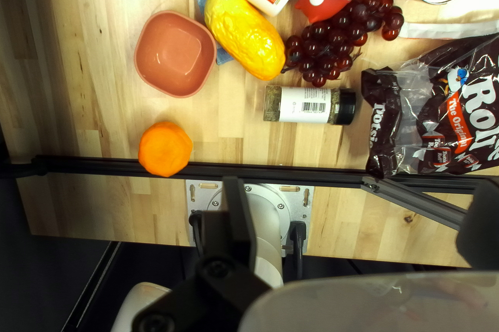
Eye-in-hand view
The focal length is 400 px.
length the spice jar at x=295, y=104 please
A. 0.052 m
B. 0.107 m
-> B.
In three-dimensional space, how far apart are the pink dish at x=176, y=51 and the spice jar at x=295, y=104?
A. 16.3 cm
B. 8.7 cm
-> A.
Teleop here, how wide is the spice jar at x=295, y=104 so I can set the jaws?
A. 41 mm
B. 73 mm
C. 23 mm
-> A.
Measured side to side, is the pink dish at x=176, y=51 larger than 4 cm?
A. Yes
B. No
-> A.
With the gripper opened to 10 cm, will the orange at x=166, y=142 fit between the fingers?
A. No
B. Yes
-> B.
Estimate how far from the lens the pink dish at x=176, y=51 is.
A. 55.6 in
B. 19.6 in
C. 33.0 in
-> B.
